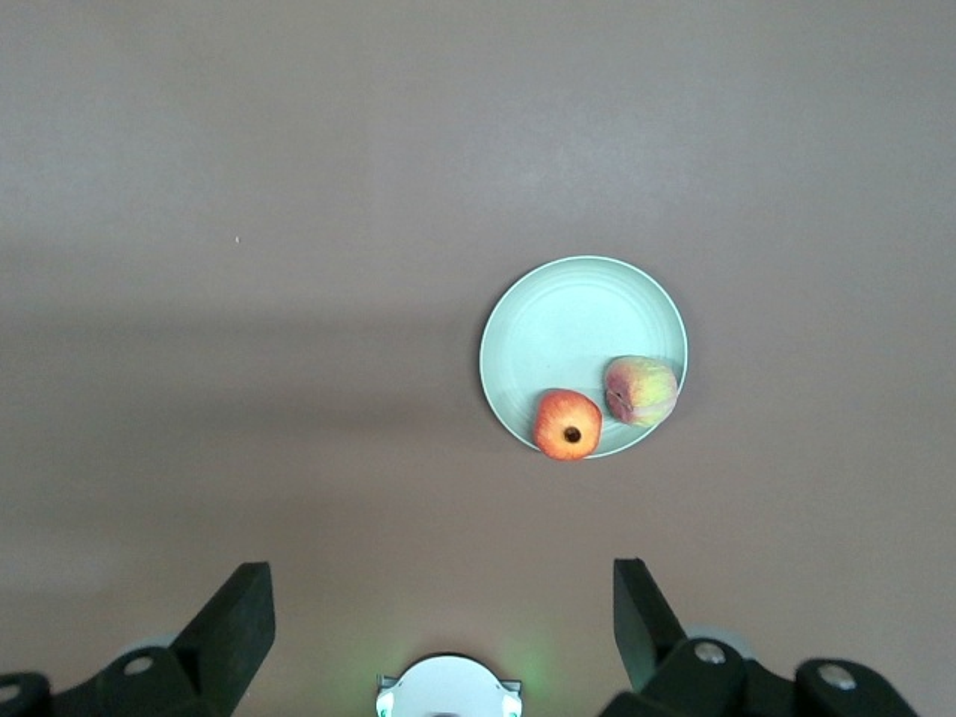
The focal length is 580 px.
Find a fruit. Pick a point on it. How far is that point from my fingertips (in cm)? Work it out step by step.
Where the fingertips would meet: pixel (443, 571), depth ≈ 16.4 cm
Fruit: pixel (569, 417), depth ≈ 59.5 cm
Ahead = object depth - fingertip depth = 59.5 - 16.4 = 43.1 cm
Right of the fingertips ≈ 10.2 cm
Down from the fingertips ≈ -0.2 cm
Total distance = √(ahead² + right² + down²) = √(43.1² + 10.2² + (-0.2)²) = 44.3 cm
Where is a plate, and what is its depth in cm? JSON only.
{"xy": [578, 312], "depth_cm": 63.3}
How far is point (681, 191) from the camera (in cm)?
60.7
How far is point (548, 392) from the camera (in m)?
0.650
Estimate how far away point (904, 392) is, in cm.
65.2
